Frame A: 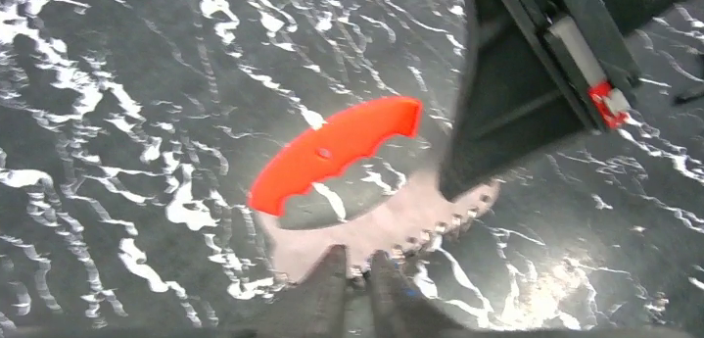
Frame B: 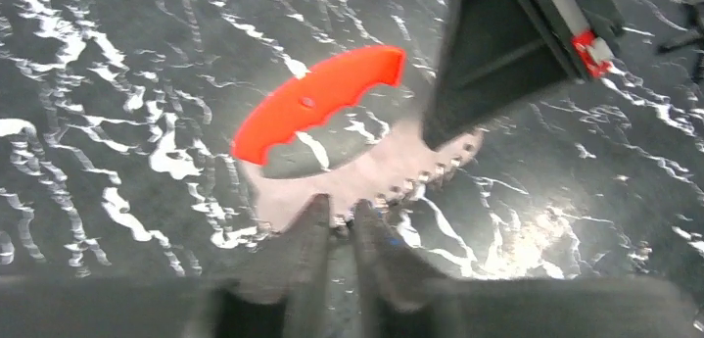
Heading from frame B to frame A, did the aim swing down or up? Up
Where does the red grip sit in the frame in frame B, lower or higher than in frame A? Higher
